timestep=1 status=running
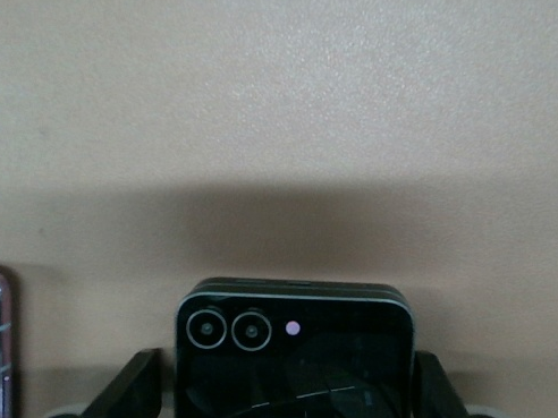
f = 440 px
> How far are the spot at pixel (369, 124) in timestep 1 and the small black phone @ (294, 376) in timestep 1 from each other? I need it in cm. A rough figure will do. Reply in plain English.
distance from the spot at pixel (369, 124) in timestep 1 to the small black phone @ (294, 376) in timestep 1 is roughly 8 cm
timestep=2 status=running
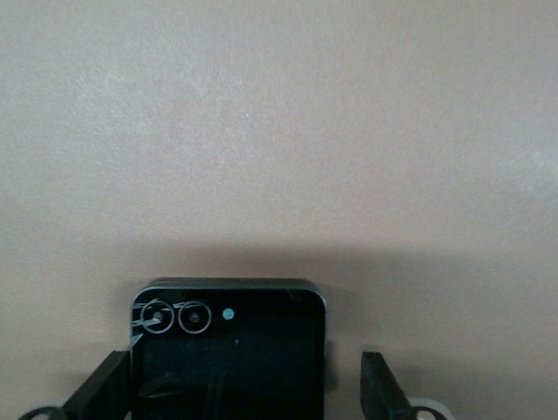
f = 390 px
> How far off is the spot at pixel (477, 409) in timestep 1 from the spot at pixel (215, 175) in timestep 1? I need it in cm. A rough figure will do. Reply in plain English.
As the crow flies, the spot at pixel (215, 175) in timestep 1 to the spot at pixel (477, 409) in timestep 1 is 12 cm.
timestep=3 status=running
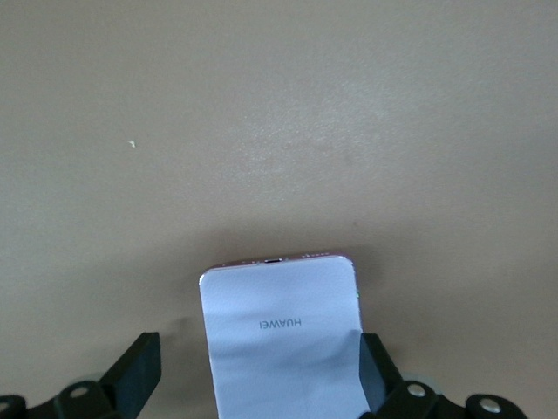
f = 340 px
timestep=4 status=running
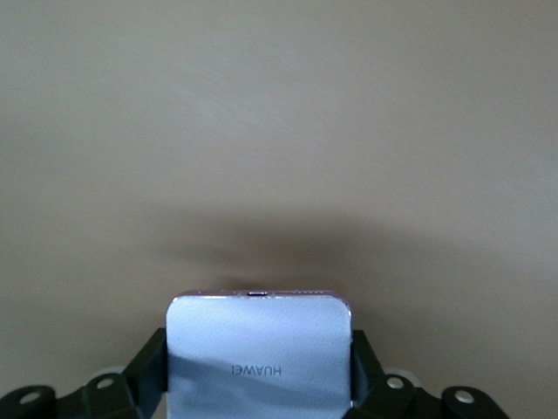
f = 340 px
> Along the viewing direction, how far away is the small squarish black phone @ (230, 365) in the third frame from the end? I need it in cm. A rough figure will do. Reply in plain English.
The camera is separated from the small squarish black phone @ (230, 365) in the third frame from the end by 14 cm.
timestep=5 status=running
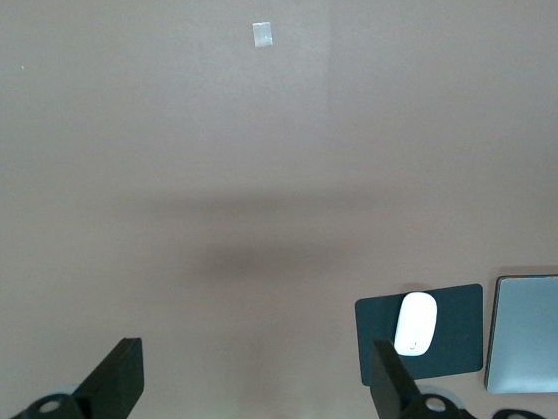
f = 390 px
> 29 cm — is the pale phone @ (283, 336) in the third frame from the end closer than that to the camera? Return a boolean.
true
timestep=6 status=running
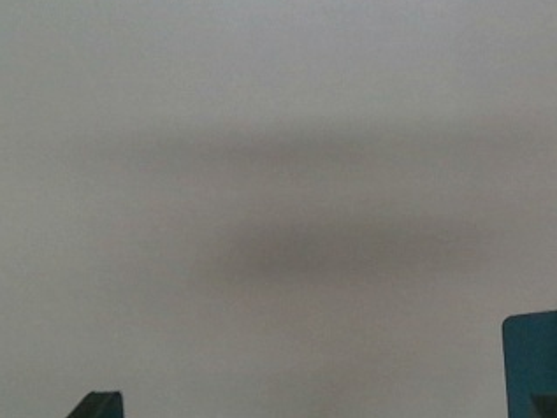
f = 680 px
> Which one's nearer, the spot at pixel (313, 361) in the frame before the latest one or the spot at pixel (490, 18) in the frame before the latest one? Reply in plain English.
Of the two, the spot at pixel (313, 361) in the frame before the latest one and the spot at pixel (490, 18) in the frame before the latest one, the one nearest the camera is the spot at pixel (490, 18) in the frame before the latest one.
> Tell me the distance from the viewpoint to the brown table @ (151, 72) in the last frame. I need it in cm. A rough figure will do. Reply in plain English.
The brown table @ (151, 72) in the last frame appears at a camera distance of 57 cm.
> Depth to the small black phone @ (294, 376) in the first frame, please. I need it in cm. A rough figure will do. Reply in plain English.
Seen from the camera, the small black phone @ (294, 376) in the first frame lies at a depth of 13 cm.
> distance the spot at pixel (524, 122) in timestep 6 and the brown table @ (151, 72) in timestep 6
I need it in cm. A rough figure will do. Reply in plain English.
The direct distance between the spot at pixel (524, 122) in timestep 6 and the brown table @ (151, 72) in timestep 6 works out to 31 cm.
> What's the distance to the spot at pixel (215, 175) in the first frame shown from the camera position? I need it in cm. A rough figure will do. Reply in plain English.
The spot at pixel (215, 175) in the first frame shown has a depth from the camera of 14 cm.
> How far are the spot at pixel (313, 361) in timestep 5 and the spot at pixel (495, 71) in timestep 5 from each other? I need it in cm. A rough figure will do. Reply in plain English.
Measured in 3D, the distance from the spot at pixel (313, 361) in timestep 5 to the spot at pixel (495, 71) in timestep 5 is 52 cm.
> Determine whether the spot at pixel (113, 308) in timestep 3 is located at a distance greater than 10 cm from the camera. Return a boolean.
true
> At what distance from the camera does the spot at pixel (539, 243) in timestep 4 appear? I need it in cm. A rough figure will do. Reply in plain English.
Measured from the camera, the spot at pixel (539, 243) in timestep 4 is 20 cm away.
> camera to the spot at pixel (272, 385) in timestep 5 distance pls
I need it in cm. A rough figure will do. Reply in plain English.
Judging by eye, the spot at pixel (272, 385) in timestep 5 is 66 cm from the camera.
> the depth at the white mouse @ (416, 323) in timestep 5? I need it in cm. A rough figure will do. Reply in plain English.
In camera coordinates, the white mouse @ (416, 323) in timestep 5 has a depth of 61 cm.
